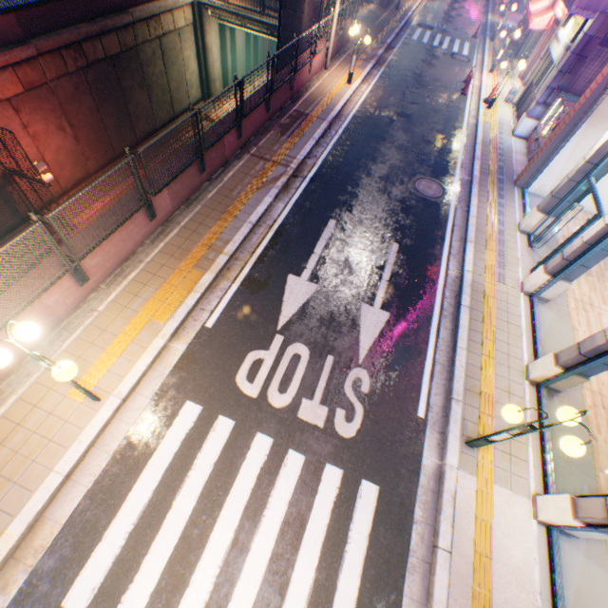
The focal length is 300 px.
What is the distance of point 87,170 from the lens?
56.5 ft

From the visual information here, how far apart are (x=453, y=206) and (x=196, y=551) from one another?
12.1 metres

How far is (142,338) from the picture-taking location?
6.50 m

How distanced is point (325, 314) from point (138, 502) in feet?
17.1

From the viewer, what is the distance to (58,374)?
4.05m

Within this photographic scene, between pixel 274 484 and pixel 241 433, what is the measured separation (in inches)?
42.9

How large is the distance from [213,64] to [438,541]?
2928 cm

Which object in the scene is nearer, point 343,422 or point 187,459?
point 187,459

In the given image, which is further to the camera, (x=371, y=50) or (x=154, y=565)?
(x=371, y=50)

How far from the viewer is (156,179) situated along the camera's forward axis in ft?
25.8

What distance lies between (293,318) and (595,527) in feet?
21.0

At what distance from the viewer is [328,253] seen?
29.3 ft

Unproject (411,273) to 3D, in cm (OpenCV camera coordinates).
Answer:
(318, -91, 895)

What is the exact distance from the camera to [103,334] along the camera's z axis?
6426 mm

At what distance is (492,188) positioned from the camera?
38.5 ft

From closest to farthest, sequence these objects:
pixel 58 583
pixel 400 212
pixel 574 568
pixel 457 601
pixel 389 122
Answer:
1. pixel 58 583
2. pixel 457 601
3. pixel 574 568
4. pixel 400 212
5. pixel 389 122

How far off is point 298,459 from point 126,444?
10.4ft

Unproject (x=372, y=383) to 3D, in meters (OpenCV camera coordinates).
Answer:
(1.56, 1.79, 6.88)

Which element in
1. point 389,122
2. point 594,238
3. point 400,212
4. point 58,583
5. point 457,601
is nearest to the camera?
point 58,583

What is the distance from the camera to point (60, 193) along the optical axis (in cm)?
1625

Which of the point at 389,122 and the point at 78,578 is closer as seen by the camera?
the point at 78,578

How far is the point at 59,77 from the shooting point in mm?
14109

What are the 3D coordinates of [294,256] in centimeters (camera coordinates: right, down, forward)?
(-29, -137, 870)
